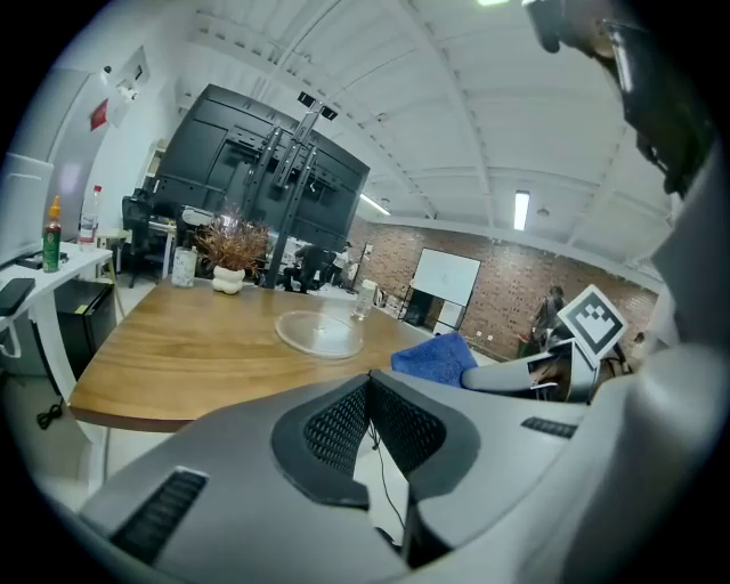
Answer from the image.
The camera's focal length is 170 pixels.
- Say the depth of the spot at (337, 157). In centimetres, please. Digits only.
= 96.1
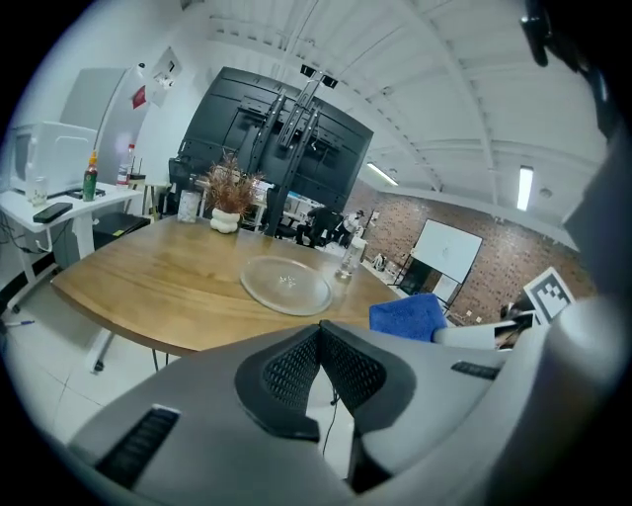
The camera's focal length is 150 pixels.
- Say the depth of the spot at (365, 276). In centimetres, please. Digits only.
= 72.1
